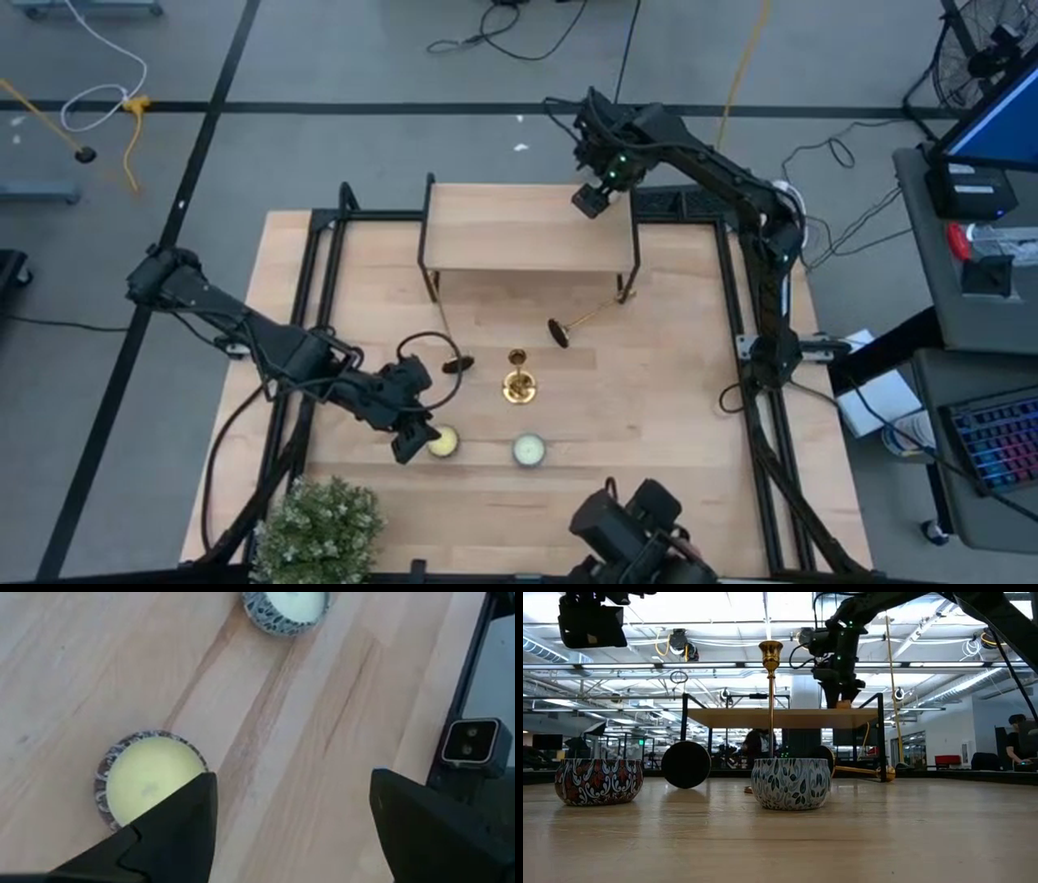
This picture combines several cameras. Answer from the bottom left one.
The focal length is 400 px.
Q1. Can you see whether point (x=203, y=826) or point (x=109, y=685) is farther from the camera?
A1. point (x=109, y=685)

Q2. Of the yellow candle at (x=148, y=779) and point (x=158, y=636), which one is farther from the camera?
A2. point (x=158, y=636)

Q3. I need to know: is point (x=221, y=754) over 600 millimetres from the camera? Yes or no?
A3. no

Q4. What's the z-distance of point (x=69, y=638) from the camera?
A4. about 233 millimetres

Q5. quick q: point (x=84, y=648) under 300 millimetres from the cam? Yes or no?
A5. yes

